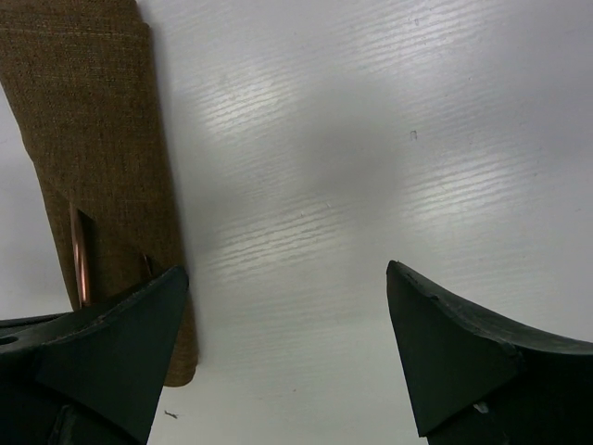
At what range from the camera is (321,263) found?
0.23 metres

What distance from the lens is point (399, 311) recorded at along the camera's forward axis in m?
0.13

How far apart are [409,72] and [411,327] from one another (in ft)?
0.45

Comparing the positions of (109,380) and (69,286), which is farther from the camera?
(69,286)

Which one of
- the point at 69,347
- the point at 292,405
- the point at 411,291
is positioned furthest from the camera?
the point at 292,405

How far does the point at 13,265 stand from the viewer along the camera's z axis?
26.8cm

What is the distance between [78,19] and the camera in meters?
0.19

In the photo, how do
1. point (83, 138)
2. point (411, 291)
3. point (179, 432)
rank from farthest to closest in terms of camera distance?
point (179, 432) > point (83, 138) > point (411, 291)

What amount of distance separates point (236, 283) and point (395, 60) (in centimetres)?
16.5

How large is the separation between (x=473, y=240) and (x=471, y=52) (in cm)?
10.3

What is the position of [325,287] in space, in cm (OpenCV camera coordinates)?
(1.8, 4.1, 24.0)

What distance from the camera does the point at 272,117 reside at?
0.680 feet

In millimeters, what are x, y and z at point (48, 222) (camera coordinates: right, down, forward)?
(-173, -2, 251)

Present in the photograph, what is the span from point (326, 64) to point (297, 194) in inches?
2.90

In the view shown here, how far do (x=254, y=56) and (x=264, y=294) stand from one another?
147mm

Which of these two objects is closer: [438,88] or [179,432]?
[438,88]

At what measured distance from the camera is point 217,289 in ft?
0.82

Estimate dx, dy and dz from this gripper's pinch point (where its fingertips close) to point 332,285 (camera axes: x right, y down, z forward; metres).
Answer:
(0.027, 0.020, 0.089)

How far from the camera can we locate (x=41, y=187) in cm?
22.2

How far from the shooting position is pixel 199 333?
0.27m

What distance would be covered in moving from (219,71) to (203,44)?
1.6 centimetres

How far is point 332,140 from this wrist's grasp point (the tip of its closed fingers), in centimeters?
9.2

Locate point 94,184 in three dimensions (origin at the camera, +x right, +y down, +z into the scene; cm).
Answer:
(-12.2, -2.4, 21.7)

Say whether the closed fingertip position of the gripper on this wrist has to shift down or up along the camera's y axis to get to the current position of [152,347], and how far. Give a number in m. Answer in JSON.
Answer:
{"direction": "down", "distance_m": 0.019}

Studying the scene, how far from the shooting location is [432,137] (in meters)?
0.20

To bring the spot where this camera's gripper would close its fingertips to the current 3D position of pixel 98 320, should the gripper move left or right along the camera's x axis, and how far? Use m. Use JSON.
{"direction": "left", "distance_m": 0.043}
